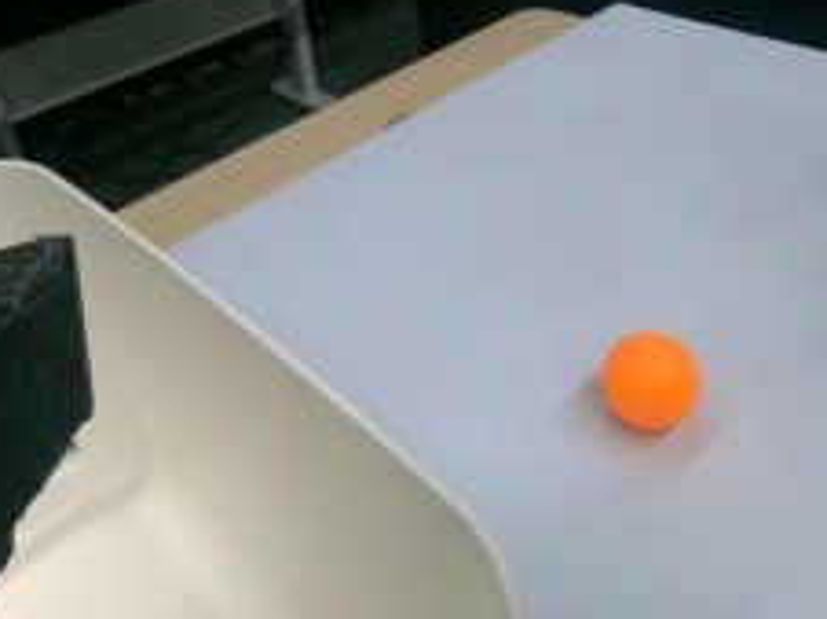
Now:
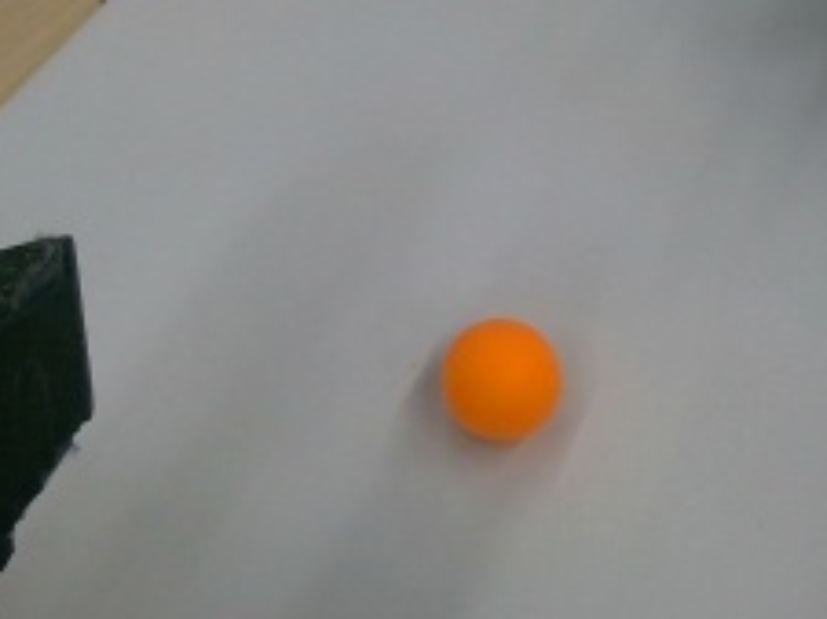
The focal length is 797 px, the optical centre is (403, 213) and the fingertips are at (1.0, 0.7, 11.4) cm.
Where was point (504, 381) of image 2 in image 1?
[652, 375]
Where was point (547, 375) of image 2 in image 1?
[688, 376]
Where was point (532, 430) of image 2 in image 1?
[674, 424]
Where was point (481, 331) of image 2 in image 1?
[637, 338]
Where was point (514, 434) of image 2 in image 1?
[659, 424]
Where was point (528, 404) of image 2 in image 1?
[671, 398]
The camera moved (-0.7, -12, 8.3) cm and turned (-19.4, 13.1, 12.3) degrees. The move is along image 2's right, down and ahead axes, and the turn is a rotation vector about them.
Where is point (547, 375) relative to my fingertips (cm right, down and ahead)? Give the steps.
In image 1: (688, 376)
Lens distortion: small
Corrected for the turn = (688, 376) rotated by (19.4, -13.1, -12.3) degrees = (493, 61)
Parallax in y = 61 - 375 = -314 px
Pixels from centre = 61 - 213 = -152 px
Depth = (focal length · move down - pixels from centre · move ahead) / parallax = (797 · (-12) - (-152) · 8.3) / (-314) = (-9564 - (-1261.6)) / (-314) = -8302.4 / (-314) = 26.4 cm
Right of the camera = (x - centre x) · depth / focal length = (547 - 403) · 26.4 / 797 = 4.8 cm
Down from the camera = (y - centre y) · depth / focal length = (375 - 213) · 26.4 / 797 = 5.4 cm
From the fingertips = (right, down, depth) - fingertips = (4.8, 5.4, 26.4) - (1.0, 0.7, 11.4) = (3.8, 4.7, 15.0) cm
Between the fingers? no
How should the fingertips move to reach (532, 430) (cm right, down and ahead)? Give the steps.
In image 1: (674, 424)
Lens distortion: small
Corrected for the turn = (674, 424) rotated by (19.4, -13.1, -12.3) degrees = (486, 108)
Parallax in y = 108 - 430 = -322 px
Pixels from centre = 108 - 213 = -105 px
Depth = (focal length · move down - pixels from centre · move ahead) / parallax = (797 · (-12) - (-105) · 8.3) / (-322) = (-9564 - (-871.5)) / (-322) = -8692.5 / (-322) = 27.0 cm
Right of the camera = (x - centre x) · depth / focal length = (532 - 403) · 27.0 / 797 = 4.4 cm
Down from the camera = (y - centre y) · depth / focal length = (430 - 213) · 27.0 / 797 = 7.4 cm
From the fingertips = (right, down, depth) - fingertips = (4.4, 7.4, 27.0) - (1.0, 0.7, 11.4) = (3.4, 6.7, 15.6) cm
Between the fingers? no
